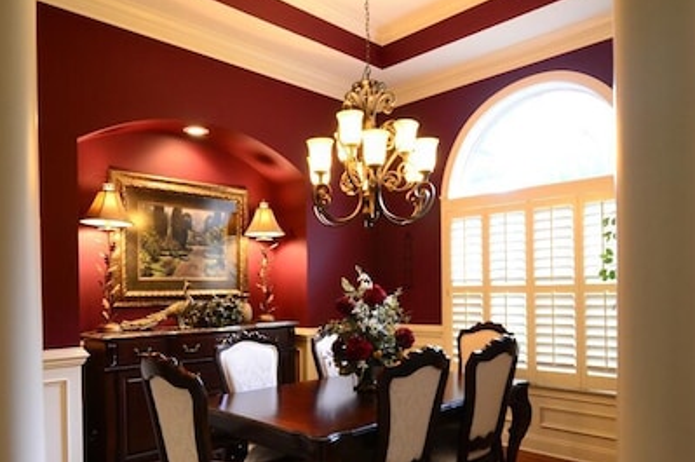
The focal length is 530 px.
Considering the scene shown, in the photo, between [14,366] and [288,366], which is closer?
[14,366]

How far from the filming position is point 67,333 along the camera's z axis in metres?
3.48

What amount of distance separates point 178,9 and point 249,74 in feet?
2.68

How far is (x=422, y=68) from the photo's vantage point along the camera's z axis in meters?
4.94

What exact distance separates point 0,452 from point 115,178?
130 inches

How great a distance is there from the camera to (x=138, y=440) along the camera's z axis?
11.9ft

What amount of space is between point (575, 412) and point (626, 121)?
3239 mm

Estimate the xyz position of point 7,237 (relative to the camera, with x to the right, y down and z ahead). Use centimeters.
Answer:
(-84, 2, 133)

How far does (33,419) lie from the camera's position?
1.34m

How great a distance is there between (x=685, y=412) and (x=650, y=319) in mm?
239

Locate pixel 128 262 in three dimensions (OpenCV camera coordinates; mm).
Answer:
(-1761, 265, 4298)

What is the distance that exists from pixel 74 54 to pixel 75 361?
2.01 meters

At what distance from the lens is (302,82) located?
16.3 ft

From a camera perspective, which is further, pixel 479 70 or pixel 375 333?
pixel 479 70

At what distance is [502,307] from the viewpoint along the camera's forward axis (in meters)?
4.44

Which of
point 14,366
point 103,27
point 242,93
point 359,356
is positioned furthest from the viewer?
point 242,93

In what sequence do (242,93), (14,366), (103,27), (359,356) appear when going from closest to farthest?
(14,366) < (359,356) < (103,27) < (242,93)

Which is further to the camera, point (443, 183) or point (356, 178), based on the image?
point (443, 183)

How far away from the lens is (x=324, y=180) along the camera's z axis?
3.00 metres

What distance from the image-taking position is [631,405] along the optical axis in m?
1.30

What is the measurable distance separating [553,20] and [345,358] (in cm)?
293

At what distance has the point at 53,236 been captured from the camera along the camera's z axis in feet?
11.4

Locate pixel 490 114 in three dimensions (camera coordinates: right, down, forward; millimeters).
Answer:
(1257, -1008, 4762)
